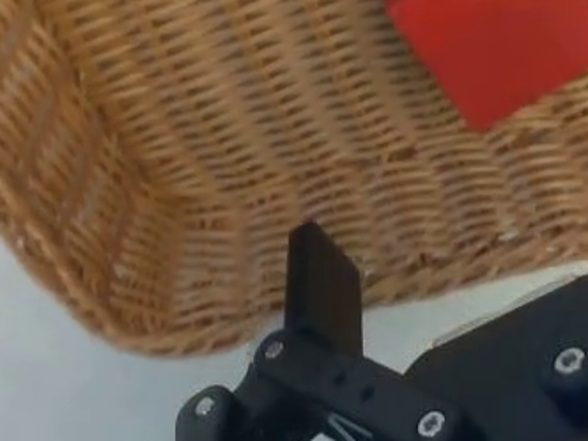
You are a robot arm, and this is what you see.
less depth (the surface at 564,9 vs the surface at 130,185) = the surface at 564,9
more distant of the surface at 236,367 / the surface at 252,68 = the surface at 236,367
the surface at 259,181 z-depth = 40.7 centimetres
